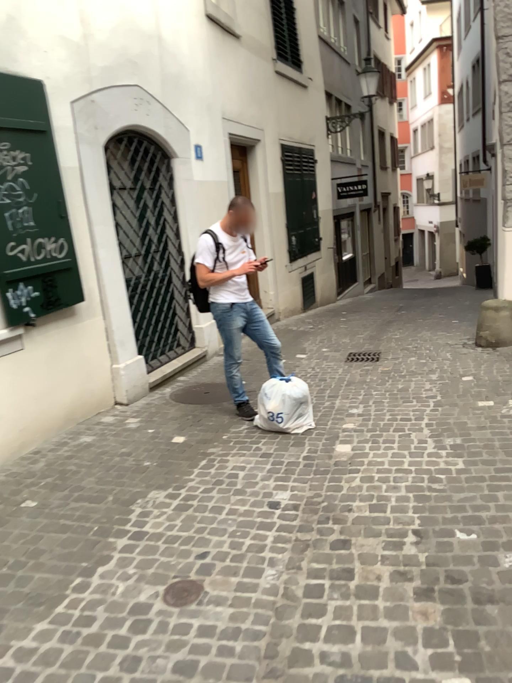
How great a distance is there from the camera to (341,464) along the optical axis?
3.47m

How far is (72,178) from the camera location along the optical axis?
4465mm

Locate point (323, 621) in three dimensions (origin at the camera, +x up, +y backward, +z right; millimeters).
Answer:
(-1067, -2139, 248)

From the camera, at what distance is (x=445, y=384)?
15.6 ft

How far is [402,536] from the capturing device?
261cm

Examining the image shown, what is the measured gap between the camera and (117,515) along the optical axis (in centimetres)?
309

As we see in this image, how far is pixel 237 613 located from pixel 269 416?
198 centimetres

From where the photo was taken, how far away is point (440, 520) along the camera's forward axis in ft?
8.84

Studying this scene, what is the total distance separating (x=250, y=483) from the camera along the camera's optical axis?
11.0 feet

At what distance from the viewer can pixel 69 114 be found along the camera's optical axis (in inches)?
175

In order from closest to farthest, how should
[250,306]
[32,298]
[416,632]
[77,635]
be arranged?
[416,632] < [77,635] < [32,298] < [250,306]

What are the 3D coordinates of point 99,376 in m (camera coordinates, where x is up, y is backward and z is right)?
(-0.32, -4.90, -1.37)

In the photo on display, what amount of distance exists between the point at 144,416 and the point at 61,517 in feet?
5.64

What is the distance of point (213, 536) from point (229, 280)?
205 centimetres

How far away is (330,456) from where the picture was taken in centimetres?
362

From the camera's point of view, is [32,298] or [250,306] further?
[250,306]

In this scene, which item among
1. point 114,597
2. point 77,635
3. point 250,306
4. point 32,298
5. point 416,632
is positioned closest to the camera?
point 416,632

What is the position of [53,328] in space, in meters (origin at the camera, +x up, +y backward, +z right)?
(0.09, -4.32, -1.55)

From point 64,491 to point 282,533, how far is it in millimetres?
1456

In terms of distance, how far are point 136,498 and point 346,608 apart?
1499 mm

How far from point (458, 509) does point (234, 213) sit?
260cm

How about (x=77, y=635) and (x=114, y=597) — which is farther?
(x=114, y=597)
